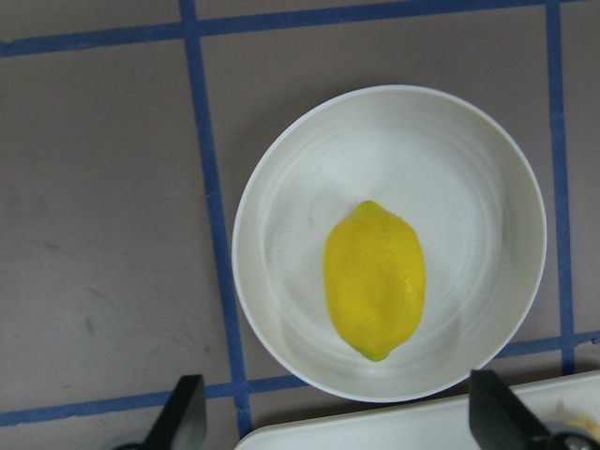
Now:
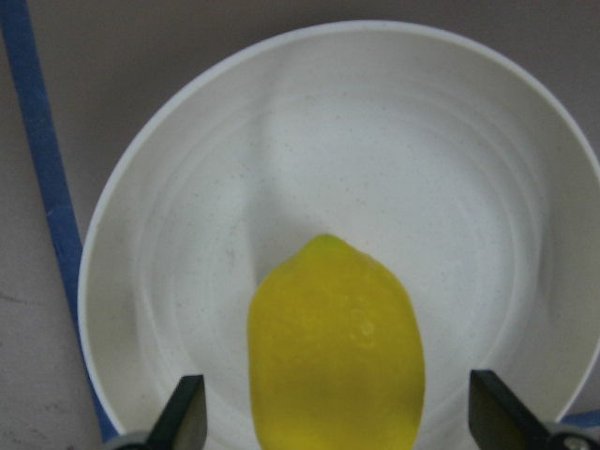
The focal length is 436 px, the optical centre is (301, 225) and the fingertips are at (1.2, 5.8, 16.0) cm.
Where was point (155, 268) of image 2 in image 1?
[267, 228]
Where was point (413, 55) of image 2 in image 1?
[417, 103]
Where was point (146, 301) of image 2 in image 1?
[261, 247]
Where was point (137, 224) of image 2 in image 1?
[260, 201]
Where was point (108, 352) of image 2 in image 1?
[244, 274]
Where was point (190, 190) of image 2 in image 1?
[288, 182]
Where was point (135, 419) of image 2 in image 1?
[259, 321]
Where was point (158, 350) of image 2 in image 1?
[267, 279]
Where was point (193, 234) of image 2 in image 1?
[289, 208]
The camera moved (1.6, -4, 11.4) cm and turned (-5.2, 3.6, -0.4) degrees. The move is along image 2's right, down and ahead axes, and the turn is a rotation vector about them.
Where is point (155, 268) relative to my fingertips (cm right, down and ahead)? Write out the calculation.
In image 1: (267, 228)
Lens distortion: small
Without the rotation = (267, 228) rotated by (5.2, -3.6, 0.4) degrees = (239, 188)
Disparity in x = 239 - 155 = 84 px
Pixels from centre = 239 - 301 = -62 px
Depth = (focal length * move right - pixels from centre * move ahead) / disparity = (436 * 1.6 - (-62) * 11.4) / 84 = (697.6 - (-706.8)) / 84 = 1404.4 / 84 = 16.7 cm
Right of the camera = (x - centre x) * depth / focal length = (155 - 301) * 16.7 / 436 = -5.6 cm
Down from the camera = (y - centre y) * depth / focal length = (268 - 225) * 16.7 / 436 = 1.6 cm
From the fingertips = (right, down, depth) - fingertips = (-5.6, 1.6, 16.7) - (1.2, 5.8, 16.0) = (-6.8, -4.2, 0.7) cm
Would closing now pinch that exact spot? no
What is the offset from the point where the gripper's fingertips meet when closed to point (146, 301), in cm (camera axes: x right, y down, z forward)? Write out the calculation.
In image 1: (261, 247)
Lens distortion: small
Without the rotation = (261, 247) rotated by (5.2, -3.6, 0.4) degrees = (233, 207)
Disparity in y = 207 - 301 = -94 px
Pixels from centre = 207 - 225 = -18 px
Depth = (focal length * move down - pixels from centre * move ahead) / disparity = (436 * (-4) - (-18) * 11.4) / (-94) = (-1744 - (-205.2)) / (-94) = -1538.8 / (-94) = 16.4 cm
Right of the camera = (x - centre x) * depth / focal length = (146 - 301) * 16.4 / 436 = -5.8 cm
Down from the camera = (y - centre y) * depth / focal length = (301 - 225) * 16.4 / 436 = 2.9 cm
From the fingertips = (right, down, depth) - fingertips = (-5.8, 2.9, 16.4) - (1.2, 5.8, 16.0) = (-7.0, -2.9, 0.4) cm
Would closing now pinch that exact spot? no
